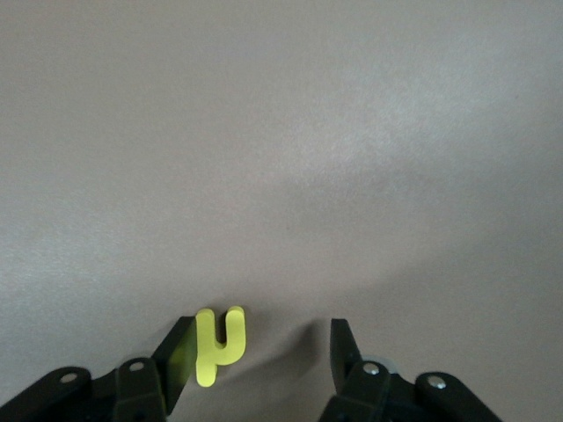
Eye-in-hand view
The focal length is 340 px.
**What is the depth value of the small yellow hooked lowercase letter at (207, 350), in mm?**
156 mm.

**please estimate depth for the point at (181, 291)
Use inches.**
It's about 6.4 in away.

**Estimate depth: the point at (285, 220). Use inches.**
I'd estimate 6.6 in.

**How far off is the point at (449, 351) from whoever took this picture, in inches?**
Somewhere near 6.9 in.

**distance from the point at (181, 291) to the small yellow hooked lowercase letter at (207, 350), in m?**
About 0.030 m apart.

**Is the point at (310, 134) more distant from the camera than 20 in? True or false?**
false

